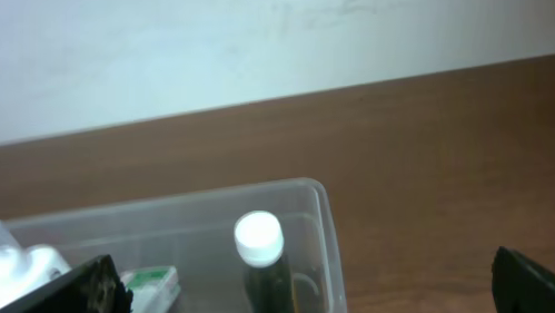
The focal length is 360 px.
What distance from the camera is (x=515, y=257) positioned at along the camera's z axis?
81 mm

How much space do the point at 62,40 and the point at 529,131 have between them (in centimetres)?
71.7

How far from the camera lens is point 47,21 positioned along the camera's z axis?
588mm

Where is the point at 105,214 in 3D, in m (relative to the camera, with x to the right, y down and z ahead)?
(-0.145, 0.048, 0.311)

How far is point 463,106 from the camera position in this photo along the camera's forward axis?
0.514 meters

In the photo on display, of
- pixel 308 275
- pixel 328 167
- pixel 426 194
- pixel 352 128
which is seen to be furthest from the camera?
pixel 352 128

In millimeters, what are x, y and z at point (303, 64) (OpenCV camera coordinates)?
(46, -162, 624)

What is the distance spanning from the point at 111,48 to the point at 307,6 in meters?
0.337

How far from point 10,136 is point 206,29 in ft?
1.459

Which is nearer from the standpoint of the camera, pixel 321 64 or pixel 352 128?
pixel 352 128

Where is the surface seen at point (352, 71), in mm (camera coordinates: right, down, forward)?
(133, -150, 629)

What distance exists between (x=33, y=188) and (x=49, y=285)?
569 millimetres

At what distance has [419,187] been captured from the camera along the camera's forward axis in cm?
39.7

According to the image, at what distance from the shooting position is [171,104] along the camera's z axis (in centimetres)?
66.9

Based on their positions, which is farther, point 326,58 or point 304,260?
point 326,58

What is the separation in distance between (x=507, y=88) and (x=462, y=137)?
157 mm

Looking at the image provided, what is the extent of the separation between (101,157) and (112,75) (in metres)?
0.153

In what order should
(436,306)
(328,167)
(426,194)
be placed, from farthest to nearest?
(328,167), (426,194), (436,306)

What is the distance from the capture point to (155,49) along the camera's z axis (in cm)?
61.4

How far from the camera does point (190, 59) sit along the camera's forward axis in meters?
0.622

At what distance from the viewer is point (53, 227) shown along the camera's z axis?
32.0 centimetres

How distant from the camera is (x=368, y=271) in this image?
326 mm
